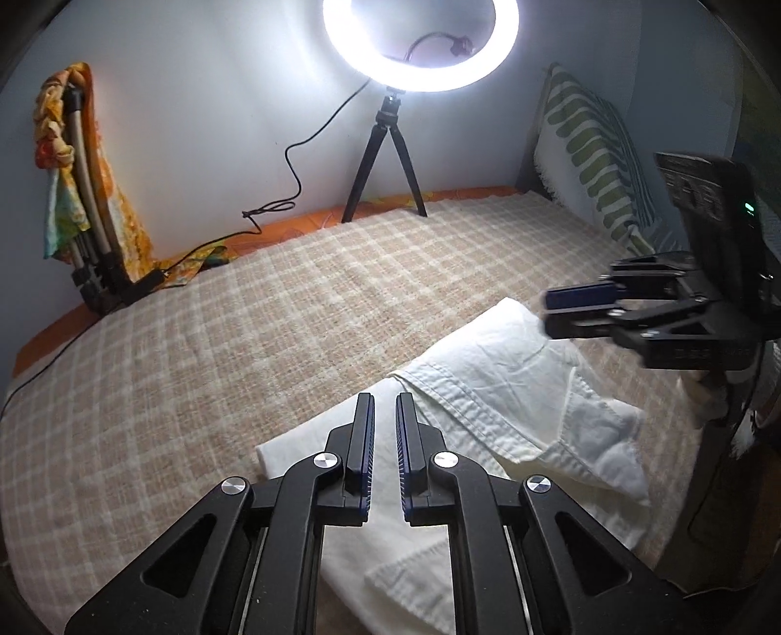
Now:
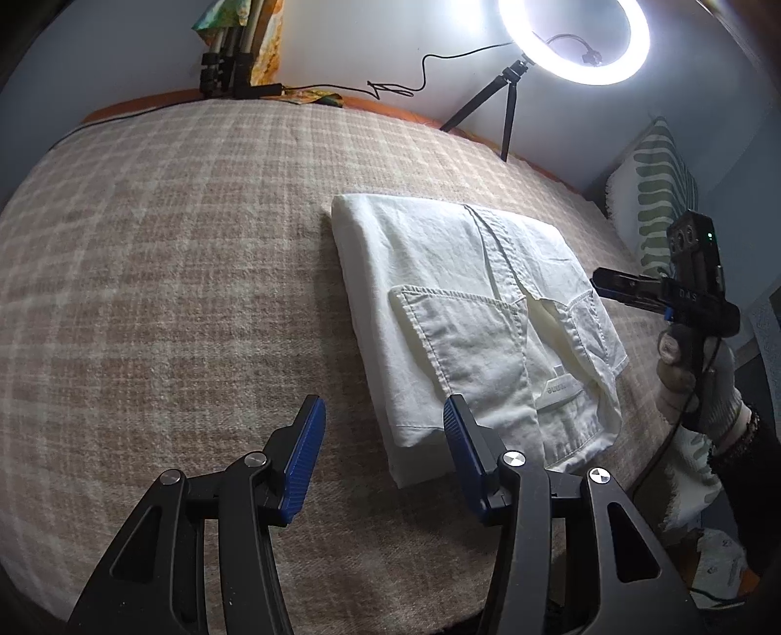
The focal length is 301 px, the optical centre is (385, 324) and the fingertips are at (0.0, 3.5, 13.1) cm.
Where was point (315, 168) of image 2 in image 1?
[225, 394]
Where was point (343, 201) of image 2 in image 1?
[261, 458]
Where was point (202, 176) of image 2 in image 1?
[132, 454]
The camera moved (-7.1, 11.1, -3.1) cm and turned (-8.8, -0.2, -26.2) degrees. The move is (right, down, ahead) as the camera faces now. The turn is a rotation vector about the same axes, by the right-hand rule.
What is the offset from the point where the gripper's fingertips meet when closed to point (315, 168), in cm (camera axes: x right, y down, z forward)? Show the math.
Same point in image 1: (225, 394)
Lens distortion: too large to triangulate
Depth ≈ 25.6 cm
Right of the camera ≈ -6.8 cm
Down from the camera ≈ -15.1 cm
Offset = (right, down, depth) − fingertips = (-6.8, -15.1, 25.6) − (0.0, 3.5, 13.1) = (-6.8, -18.6, 12.5) cm
Is that point where the fingertips would close? no
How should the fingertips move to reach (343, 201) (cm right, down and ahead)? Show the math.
Same point in image 1: (261, 458)
Lens distortion: too large to triangulate
Depth ≈ 21.0 cm
Right of the camera ≈ -3.1 cm
Down from the camera ≈ -9.2 cm
Offset = (right, down, depth) − fingertips = (-3.1, -9.2, 21.0) − (0.0, 3.5, 13.1) = (-3.1, -12.7, 7.9) cm
Is that point where the fingertips would close? no
